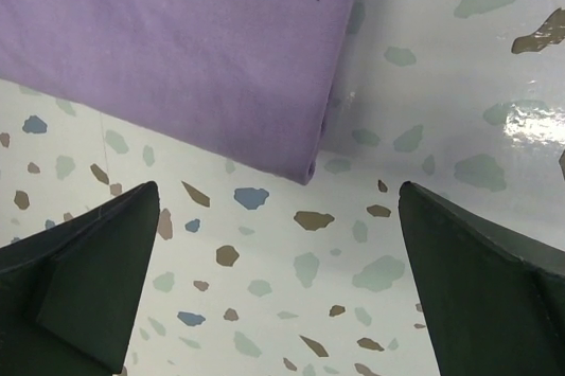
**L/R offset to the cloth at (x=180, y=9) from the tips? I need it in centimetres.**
Left 4.0 centimetres.

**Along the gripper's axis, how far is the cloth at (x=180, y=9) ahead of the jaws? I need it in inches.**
2.7 inches.

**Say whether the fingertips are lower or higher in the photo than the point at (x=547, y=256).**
Higher.

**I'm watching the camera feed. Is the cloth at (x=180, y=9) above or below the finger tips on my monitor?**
Above.

